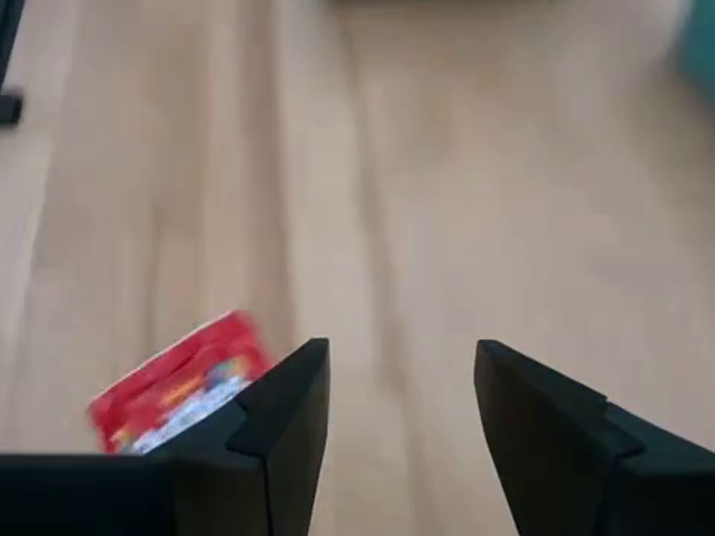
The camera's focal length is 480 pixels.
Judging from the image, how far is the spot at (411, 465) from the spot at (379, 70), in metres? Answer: 0.225
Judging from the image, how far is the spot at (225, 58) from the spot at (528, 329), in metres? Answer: 0.250
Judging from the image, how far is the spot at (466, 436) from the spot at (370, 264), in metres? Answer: 0.092
